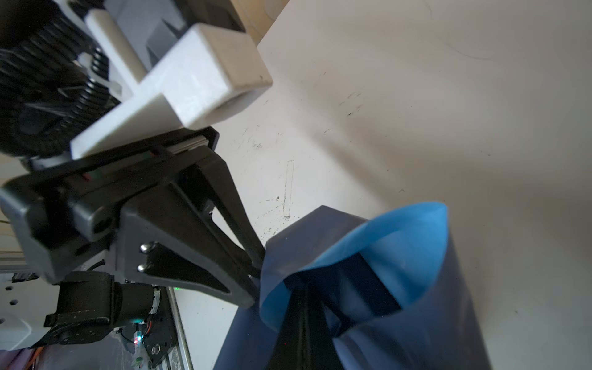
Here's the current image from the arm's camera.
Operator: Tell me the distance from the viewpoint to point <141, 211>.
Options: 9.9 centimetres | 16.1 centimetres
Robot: 9.9 centimetres
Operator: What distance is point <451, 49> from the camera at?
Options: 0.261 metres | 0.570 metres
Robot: 0.261 metres
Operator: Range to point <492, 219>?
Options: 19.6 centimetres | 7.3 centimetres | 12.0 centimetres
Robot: 19.6 centimetres
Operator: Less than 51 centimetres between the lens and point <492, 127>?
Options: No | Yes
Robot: Yes
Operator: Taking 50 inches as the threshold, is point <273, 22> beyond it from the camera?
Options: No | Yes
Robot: No
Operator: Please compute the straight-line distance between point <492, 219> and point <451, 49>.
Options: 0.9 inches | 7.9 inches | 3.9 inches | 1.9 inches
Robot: 7.9 inches
